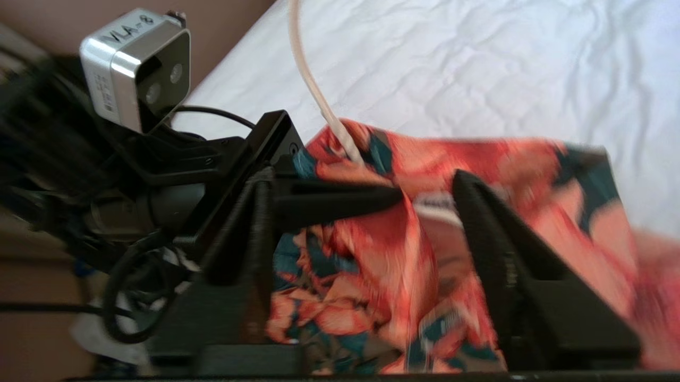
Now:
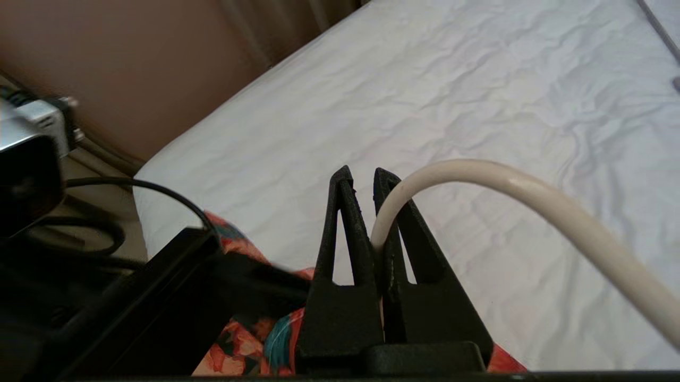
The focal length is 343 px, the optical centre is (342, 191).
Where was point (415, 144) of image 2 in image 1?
[427, 47]
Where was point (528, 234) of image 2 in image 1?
[542, 118]
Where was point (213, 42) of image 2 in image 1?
out of view
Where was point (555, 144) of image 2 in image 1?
[572, 23]
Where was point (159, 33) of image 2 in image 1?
out of view
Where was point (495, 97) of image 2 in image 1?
out of view
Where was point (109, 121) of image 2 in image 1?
hidden
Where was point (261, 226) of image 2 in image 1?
hidden
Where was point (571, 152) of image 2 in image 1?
[589, 29]
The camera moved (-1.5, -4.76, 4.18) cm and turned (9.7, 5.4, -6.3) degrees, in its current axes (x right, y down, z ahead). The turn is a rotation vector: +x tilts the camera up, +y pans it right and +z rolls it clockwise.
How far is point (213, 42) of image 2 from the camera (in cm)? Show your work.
In image 1: out of view, so can't triangulate
Depth: about 142.0 cm
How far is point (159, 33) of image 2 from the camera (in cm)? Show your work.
In image 1: out of view, so can't triangulate
Depth: about 128.3 cm
